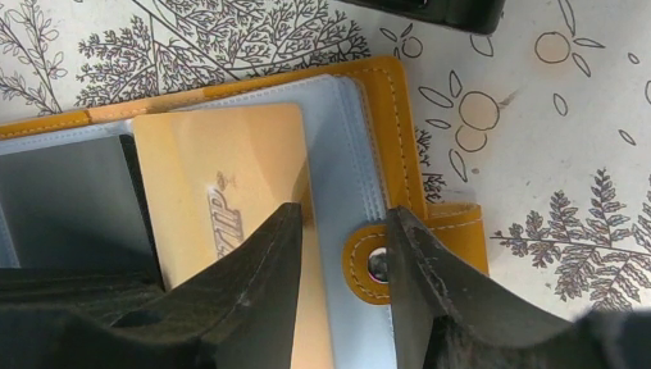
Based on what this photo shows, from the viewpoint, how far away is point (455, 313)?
77mm

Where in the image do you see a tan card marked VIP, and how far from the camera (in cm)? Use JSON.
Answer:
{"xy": [221, 182], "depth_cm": 16.0}

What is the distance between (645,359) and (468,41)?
120 mm

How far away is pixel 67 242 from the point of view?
0.183 m

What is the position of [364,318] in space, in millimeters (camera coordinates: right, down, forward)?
(11, 38, 161)

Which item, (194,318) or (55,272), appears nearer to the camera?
(194,318)

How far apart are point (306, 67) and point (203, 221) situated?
5.4 centimetres

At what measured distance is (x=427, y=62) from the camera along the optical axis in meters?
0.146

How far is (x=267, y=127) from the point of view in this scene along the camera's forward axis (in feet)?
0.501

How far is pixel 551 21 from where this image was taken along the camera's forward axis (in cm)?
13.4

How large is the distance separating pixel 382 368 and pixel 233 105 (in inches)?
3.42

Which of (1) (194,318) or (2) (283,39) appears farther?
(2) (283,39)

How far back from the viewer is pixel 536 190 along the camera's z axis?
14.6 centimetres

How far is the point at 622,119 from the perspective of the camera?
5.33 inches

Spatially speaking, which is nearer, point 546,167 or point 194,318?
point 194,318

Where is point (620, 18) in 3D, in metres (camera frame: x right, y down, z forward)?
(0.072, -0.040, 0.130)

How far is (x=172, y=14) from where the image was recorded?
16.3 centimetres
